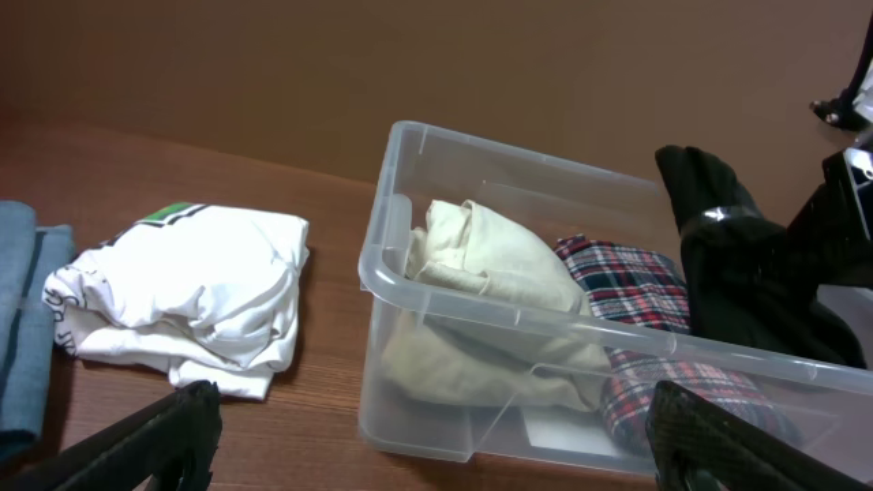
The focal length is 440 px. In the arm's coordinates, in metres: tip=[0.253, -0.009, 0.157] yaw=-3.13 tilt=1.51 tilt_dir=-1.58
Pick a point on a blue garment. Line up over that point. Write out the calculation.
Blue garment: at (34, 246)
Where the gripper would land: below the picture
Error right in the picture ~ -0.255 m
Error up in the picture ~ 0.200 m
Picture right, in the arm's axes = (cos(yaw), sin(yaw)) = (cos(-3.13), sin(-3.13)) = (-1.000, -0.012)
Picture up, in the arm's axes = (-sin(yaw), cos(yaw)) = (0.012, -1.000)
Move = error right * picture right + error up * picture up = -0.255 * (-1.000, -0.012) + 0.200 * (0.012, -1.000) = (0.257, -0.197) m
Target = tip + move = (0.253, -0.009) + (0.257, -0.197) = (0.510, -0.206) m
Distance to move = sqrt(0.257**2 + (-0.197)**2) = 0.324 m
Lined up to begin with (within 0.02 m)? 0.324 >= 0.02, so no
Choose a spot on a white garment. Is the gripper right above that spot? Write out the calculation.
White garment: at (171, 300)
Where the gripper would land: below the picture
Error right in the picture ~ -0.139 m
Error up in the picture ~ 0.157 m
Picture right, in the arm's axes = (cos(yaw), sin(yaw)) = (cos(-3.13), sin(-3.13)) = (-1.000, -0.012)
Picture up, in the arm's axes = (-sin(yaw), cos(yaw)) = (0.012, -1.000)
Move = error right * picture right + error up * picture up = -0.139 * (-1.000, -0.012) + 0.157 * (0.012, -1.000) = (0.141, -0.155) m
Target = tip + move = (0.253, -0.009) + (0.141, -0.155) = (0.394, -0.164) m
Distance to move = sqrt(0.141**2 + (-0.155)**2) = 0.210 m
Lined up (within 0.02 m)? 0.210 >= 0.02, so no
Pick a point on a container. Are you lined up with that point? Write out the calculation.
Container: at (568, 198)
Where the gripper would land: below the picture
Error right in the picture ~ 0.156 m
Error up in the picture ~ 0.354 m
Picture right, in the arm's axes = (cos(yaw), sin(yaw)) = (cos(-3.13), sin(-3.13)) = (-1.000, -0.012)
Picture up, in the arm's axes = (-sin(yaw), cos(yaw)) = (0.012, -1.000)
Move = error right * picture right + error up * picture up = 0.156 * (-1.000, -0.012) + 0.354 * (0.012, -1.000) = (-0.152, -0.356) m
Target = tip + move = (0.253, -0.009) + (-0.152, -0.356) = (0.101, -0.365) m
Distance to move = sqrt((-0.152)**2 + (-0.356)**2) = 0.387 m
Lined up (within 0.02 m)? 0.387 >= 0.02, so no
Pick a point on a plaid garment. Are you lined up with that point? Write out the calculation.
Plaid garment: at (629, 278)
Where the gripper would land: below the picture
Error right in the picture ~ 0.206 m
Error up in the picture ~ 0.270 m
Picture right, in the arm's axes = (cos(yaw), sin(yaw)) = (cos(-3.13), sin(-3.13)) = (-1.000, -0.012)
Picture up, in the arm's axes = (-sin(yaw), cos(yaw)) = (0.012, -1.000)
Move = error right * picture right + error up * picture up = 0.206 * (-1.000, -0.012) + 0.270 * (0.012, -1.000) = (-0.203, -0.272) m
Target = tip + move = (0.253, -0.009) + (-0.203, -0.272) = (0.050, -0.281) m
Distance to move = sqrt((-0.203)**2 + (-0.272)**2) = 0.339 m
Lined up (within 0.02 m)? 0.339 >= 0.02, so no
